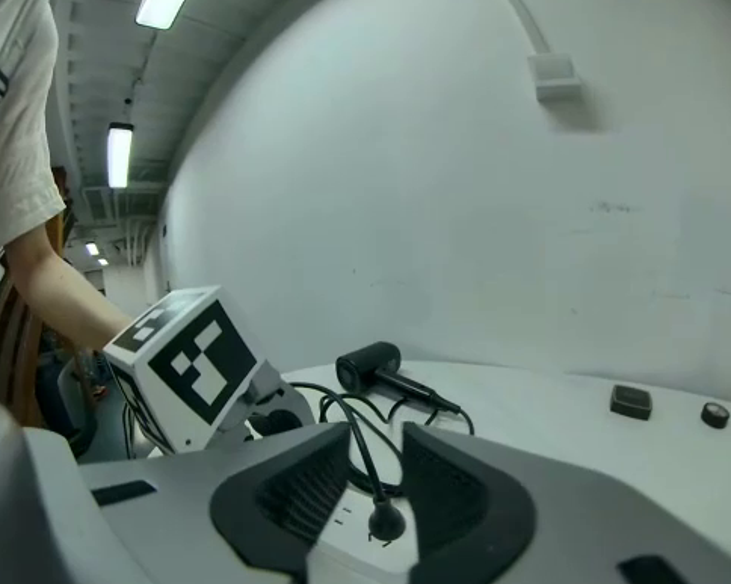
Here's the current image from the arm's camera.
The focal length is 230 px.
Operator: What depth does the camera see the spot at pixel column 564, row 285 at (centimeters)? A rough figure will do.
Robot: About 33 cm from the camera.
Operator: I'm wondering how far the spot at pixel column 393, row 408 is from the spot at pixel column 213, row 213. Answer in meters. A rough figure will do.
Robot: That's roughly 1.52 m.
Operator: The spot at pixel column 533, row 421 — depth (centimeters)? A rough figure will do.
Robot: Depth: 23 cm.
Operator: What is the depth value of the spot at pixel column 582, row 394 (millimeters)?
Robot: I'd estimate 259 mm.
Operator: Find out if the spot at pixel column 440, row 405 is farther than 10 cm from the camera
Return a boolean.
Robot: True
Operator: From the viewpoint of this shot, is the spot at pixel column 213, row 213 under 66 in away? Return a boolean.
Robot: True
